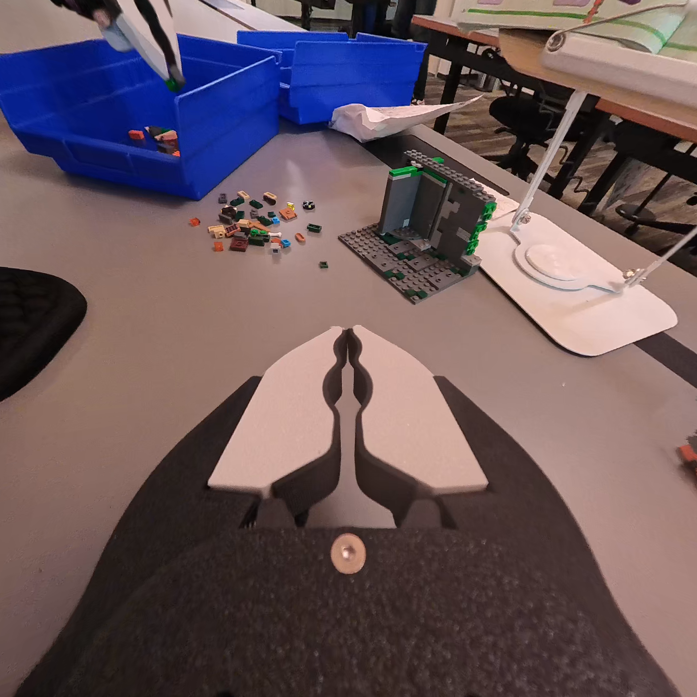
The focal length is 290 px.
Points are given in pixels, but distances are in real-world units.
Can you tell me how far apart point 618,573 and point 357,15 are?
13.166ft

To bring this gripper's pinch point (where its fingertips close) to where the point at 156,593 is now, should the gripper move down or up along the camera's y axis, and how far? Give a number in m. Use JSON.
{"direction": "down", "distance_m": 0.046}

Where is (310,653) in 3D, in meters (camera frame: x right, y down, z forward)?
(-0.005, 0.041, 0.040)

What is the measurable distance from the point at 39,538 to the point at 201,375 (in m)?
0.114

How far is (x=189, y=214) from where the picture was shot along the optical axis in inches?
13.48

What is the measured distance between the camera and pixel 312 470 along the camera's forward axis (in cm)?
6.7

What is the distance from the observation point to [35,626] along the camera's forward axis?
0.132 meters

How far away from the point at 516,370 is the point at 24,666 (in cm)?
32.8

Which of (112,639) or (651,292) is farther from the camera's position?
(651,292)

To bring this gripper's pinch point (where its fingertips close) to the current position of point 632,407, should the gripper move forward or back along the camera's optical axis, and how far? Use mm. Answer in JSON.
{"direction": "forward", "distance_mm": 91}

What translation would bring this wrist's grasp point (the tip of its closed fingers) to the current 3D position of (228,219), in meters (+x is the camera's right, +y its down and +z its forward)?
(-0.137, -0.138, 0.188)

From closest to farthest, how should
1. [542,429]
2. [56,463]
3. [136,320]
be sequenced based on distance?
[56,463] → [542,429] → [136,320]

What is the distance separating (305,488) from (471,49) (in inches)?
110.67

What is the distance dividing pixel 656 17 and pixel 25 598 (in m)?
0.495

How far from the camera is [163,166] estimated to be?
317 mm

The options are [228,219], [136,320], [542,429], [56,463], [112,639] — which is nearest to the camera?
[112,639]

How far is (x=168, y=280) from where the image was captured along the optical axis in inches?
10.74

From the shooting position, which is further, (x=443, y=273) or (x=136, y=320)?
(x=443, y=273)

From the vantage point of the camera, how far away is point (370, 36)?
61.7 centimetres

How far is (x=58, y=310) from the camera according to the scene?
0.727 ft

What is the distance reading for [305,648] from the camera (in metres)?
0.040

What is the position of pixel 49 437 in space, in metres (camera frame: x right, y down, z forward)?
(-0.185, 0.055, 0.181)

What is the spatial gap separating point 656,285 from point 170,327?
521 mm

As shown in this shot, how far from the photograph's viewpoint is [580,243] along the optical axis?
14.74 inches

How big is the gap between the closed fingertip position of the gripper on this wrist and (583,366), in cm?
23.6

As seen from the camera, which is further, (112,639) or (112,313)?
(112,313)

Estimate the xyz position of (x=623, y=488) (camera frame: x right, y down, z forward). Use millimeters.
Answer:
(184, 93, 195)
